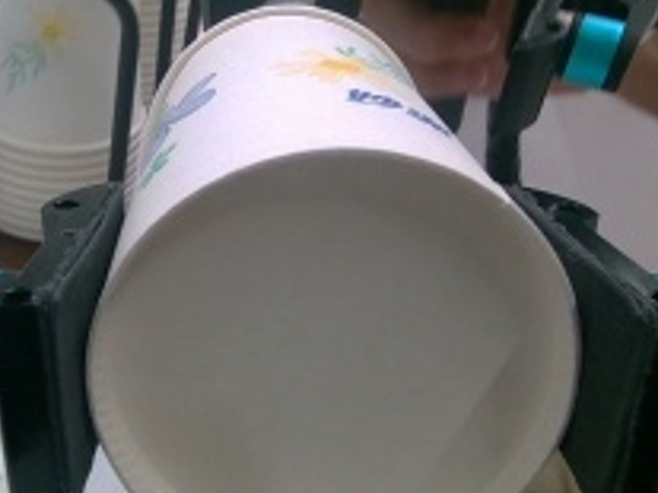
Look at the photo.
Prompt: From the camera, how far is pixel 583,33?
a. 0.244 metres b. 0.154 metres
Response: b

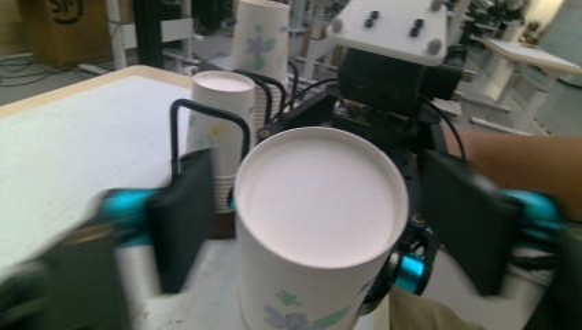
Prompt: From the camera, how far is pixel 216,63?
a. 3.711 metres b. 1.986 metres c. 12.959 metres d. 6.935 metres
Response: b

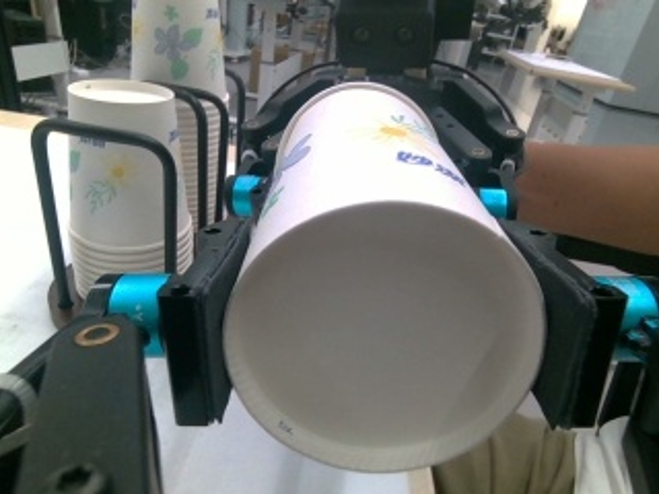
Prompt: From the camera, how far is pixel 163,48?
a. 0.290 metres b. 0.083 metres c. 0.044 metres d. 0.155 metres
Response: a

